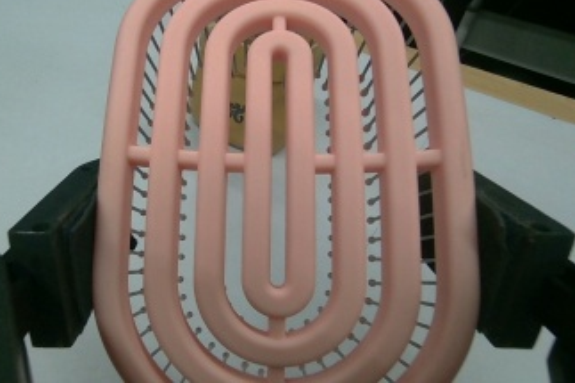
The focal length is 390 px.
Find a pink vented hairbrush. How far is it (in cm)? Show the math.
Location: (296, 298)
Endpoints: (100, 168), (470, 168)
Apparent span = 470 - 100 = 370 px
True span ≈ 6.7 cm
Distance = focal length × true span / apparent span = 390 × 6.7 / 370 = 7.1 cm
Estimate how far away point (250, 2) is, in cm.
8.6
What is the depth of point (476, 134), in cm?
29.9
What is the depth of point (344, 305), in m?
0.068
